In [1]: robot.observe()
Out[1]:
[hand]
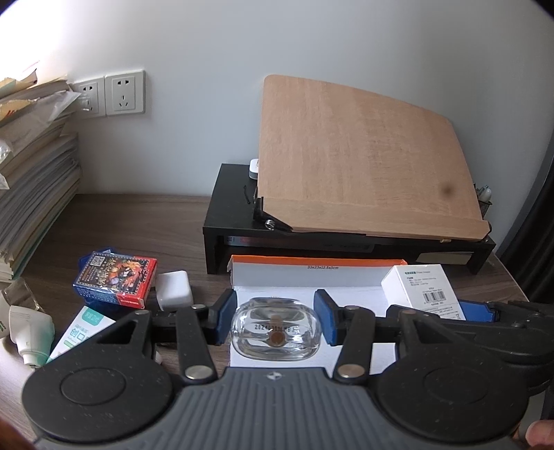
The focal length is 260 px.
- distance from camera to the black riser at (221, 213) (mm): 305
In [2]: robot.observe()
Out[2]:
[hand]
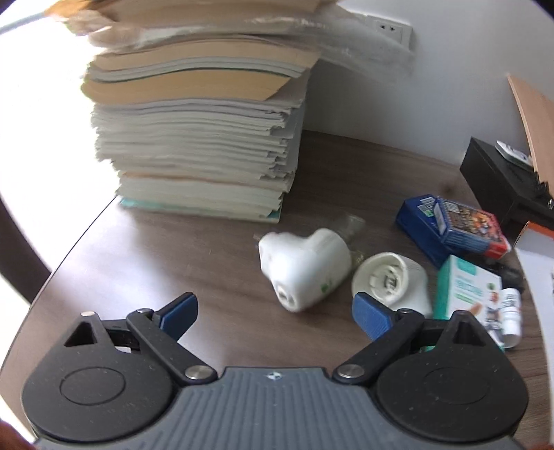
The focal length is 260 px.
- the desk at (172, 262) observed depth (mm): 236
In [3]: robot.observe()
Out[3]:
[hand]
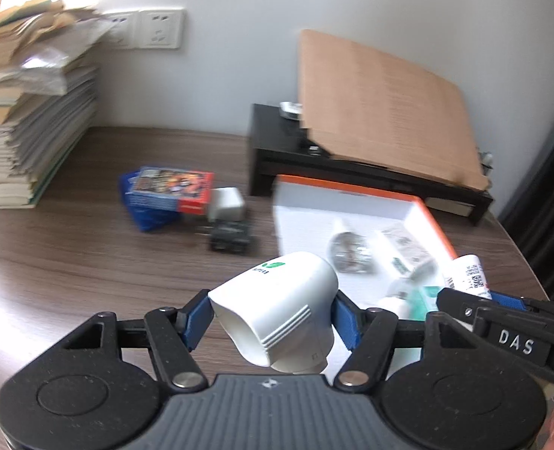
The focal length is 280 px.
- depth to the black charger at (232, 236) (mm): 301
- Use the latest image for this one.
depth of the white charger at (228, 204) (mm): 330
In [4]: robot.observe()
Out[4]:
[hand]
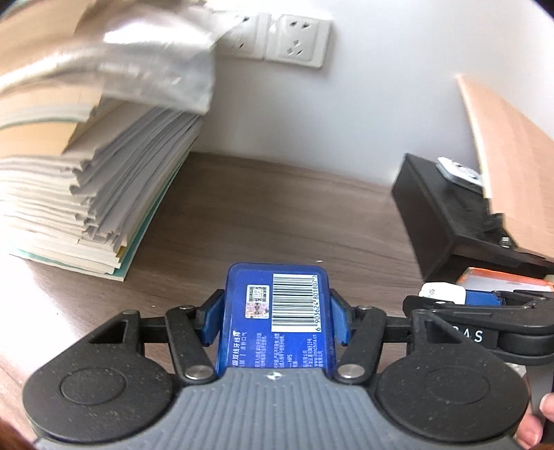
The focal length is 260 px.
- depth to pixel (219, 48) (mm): 299
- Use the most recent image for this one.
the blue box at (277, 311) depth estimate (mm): 122
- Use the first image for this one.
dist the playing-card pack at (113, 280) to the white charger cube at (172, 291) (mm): 67
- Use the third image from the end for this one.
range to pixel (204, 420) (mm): 43
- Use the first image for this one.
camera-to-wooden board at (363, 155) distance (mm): 339
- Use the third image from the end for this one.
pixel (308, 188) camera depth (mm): 328
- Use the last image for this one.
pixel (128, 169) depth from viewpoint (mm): 187
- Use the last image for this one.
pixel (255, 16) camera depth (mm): 263
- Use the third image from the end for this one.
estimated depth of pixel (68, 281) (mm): 207
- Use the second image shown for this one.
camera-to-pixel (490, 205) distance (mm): 295
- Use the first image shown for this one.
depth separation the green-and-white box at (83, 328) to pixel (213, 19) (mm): 105
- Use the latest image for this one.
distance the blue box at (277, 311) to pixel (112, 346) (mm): 78
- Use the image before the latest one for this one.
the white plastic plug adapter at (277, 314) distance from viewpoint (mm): 106
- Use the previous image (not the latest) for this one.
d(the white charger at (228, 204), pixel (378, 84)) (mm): 336
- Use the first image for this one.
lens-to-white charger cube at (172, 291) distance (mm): 264
